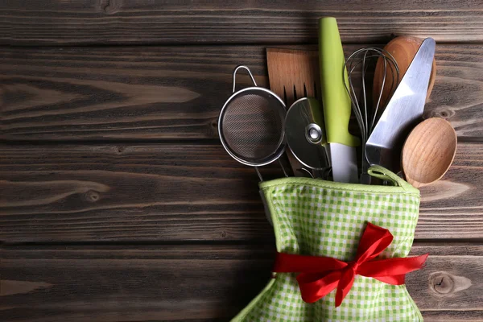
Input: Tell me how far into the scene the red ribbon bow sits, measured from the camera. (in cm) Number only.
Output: 67.6
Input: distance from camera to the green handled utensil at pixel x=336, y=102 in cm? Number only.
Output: 71.3
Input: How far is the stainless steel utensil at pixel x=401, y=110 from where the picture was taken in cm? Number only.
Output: 71.0
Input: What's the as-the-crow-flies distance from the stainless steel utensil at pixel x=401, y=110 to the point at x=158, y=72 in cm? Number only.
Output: 26.3
